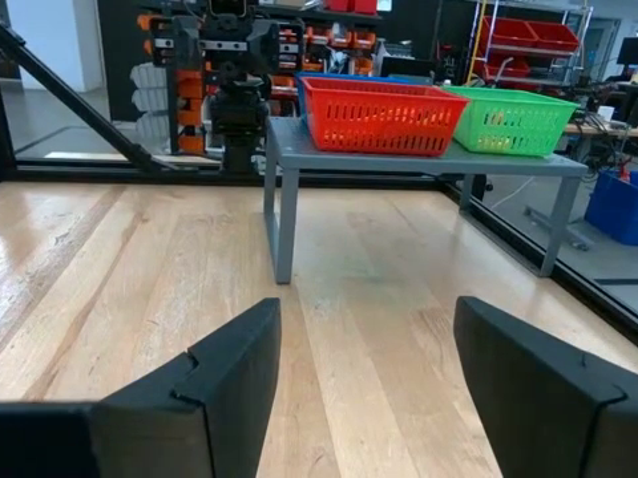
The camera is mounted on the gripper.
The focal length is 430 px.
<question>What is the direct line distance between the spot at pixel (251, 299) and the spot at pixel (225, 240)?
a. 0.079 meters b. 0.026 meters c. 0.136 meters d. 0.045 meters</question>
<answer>c.</answer>
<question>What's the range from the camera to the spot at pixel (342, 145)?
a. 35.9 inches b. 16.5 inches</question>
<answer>b.</answer>
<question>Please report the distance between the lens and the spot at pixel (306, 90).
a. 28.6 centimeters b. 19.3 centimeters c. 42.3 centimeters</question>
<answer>c.</answer>
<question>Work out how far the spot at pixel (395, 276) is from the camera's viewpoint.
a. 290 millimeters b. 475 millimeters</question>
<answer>b.</answer>
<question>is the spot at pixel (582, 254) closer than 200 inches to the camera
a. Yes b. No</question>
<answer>a.</answer>
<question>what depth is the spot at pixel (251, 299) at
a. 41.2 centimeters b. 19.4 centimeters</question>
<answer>a.</answer>
